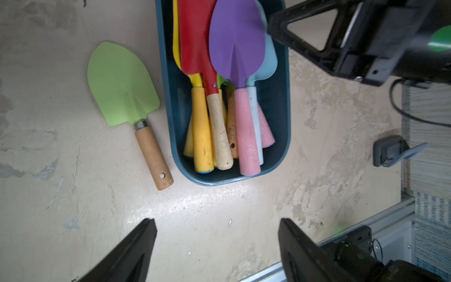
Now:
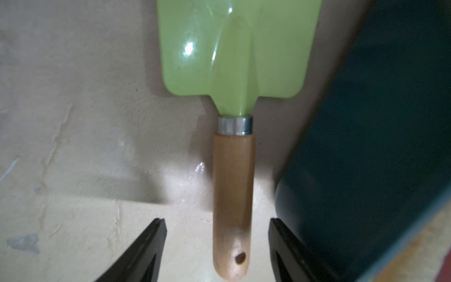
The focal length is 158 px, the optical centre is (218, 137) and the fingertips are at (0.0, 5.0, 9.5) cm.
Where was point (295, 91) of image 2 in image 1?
[158, 105]
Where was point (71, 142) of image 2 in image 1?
[82, 162]
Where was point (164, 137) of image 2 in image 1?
[118, 145]
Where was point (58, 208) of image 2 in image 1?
[83, 197]
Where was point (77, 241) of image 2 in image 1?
[96, 215]
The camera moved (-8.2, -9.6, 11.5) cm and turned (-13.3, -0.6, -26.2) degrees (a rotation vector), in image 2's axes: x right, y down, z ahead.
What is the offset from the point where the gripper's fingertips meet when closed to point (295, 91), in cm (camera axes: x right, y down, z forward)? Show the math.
Match in image 1: (158, 105)
Lens distortion: small
Corrected for the turn = (158, 105) rotated by (13.3, 0.6, 26.2) degrees = (185, 40)
Parallax in x = 185 - 295 = -110 px
Pixels from centre = 185 - 218 = -33 px
Depth = (focal length * move right - pixels from centre * move ahead) / parallax = (158 * (-8.2) - (-33) * 11.5) / (-110) = (-1295.6 - (-379.5)) / (-110) = -916.1 / (-110) = 8.3 cm
Right of the camera = (x - centre x) * depth / focal length = (295 - 218) * 8.3 / 158 = 4.0 cm
Down from the camera = (y - centre y) * depth / focal length = (91 - 137) * 8.3 / 158 = -2.4 cm
From the fingertips = (right, down, depth) - fingertips = (4.0, -2.4, 8.3) - (0.0, 5.0, 9.5) = (4.0, -7.4, -1.2) cm
Is that point where the fingertips would close? no
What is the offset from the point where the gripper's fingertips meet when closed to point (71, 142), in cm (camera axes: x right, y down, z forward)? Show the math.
Match in image 1: (82, 162)
Lens distortion: small
Corrected for the turn = (82, 162) rotated by (13.3, 0.6, 26.2) degrees = (91, 62)
Parallax in y = 62 - 142 = -80 px
Pixels from centre = 62 - 137 = -75 px
Depth = (focal length * move down - pixels from centre * move ahead) / parallax = (158 * (-9.6) - (-75) * 11.5) / (-80) = (-1516.8 - (-862.5)) / (-80) = -654.3 / (-80) = 8.2 cm
Right of the camera = (x - centre x) * depth / focal length = (71 - 218) * 8.2 / 158 = -7.6 cm
Down from the camera = (y - centre y) * depth / focal length = (142 - 137) * 8.2 / 158 = 0.3 cm
From the fingertips = (right, down, depth) - fingertips = (-7.6, 0.3, 8.2) - (0.0, 5.0, 9.5) = (-7.6, -4.7, -1.3) cm
Is that point where the fingertips would close? no
